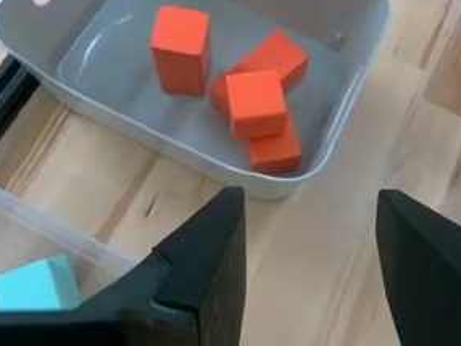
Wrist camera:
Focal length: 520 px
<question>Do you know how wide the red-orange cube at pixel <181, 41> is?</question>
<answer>3 cm.</answer>
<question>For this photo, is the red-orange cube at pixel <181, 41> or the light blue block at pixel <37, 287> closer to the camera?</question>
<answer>The light blue block.</answer>
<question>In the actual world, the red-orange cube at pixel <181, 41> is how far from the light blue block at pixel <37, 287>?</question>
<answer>15 cm.</answer>
